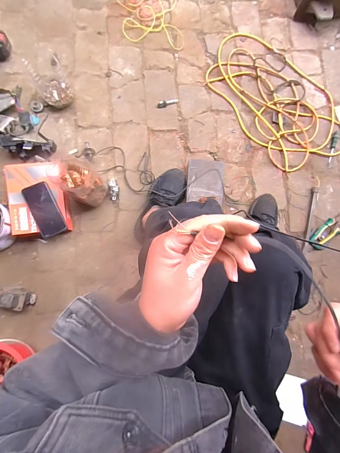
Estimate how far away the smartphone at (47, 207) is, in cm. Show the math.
Edge pixels: (33, 185), (56, 235)
Physical span across the line of sight ≈ 16.6 cm
Span in pixels = √((56 - 33)² + (235 - 185)²) = 55 px
Focal length ≈ 250 px
Depth = focal length · physical span / span in pixels = 250 · 16.6 / 55 = 75.5 cm
